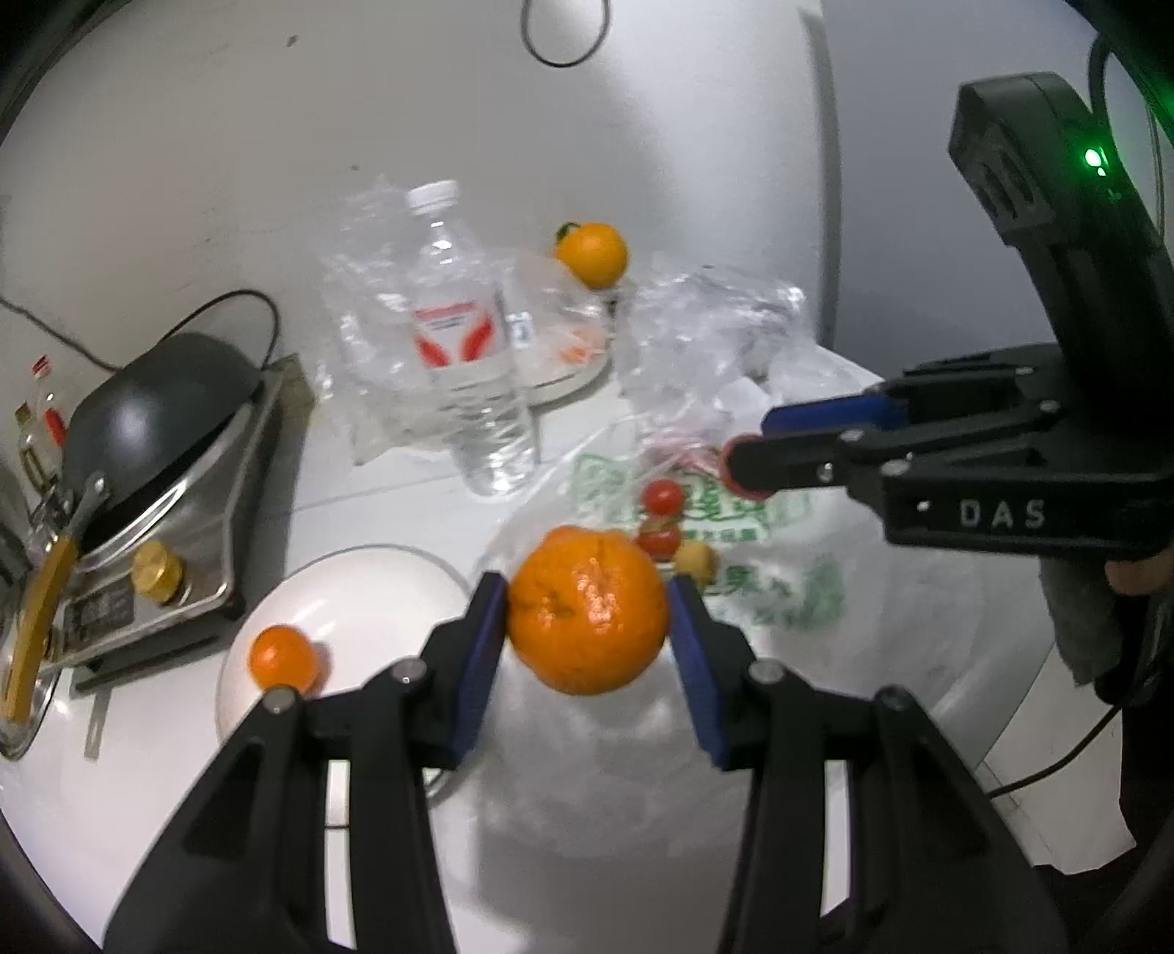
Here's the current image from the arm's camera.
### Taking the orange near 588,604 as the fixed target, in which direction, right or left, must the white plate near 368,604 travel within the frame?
right

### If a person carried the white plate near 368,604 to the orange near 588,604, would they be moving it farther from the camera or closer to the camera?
closer

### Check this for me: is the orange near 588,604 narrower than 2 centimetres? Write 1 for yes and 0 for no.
0

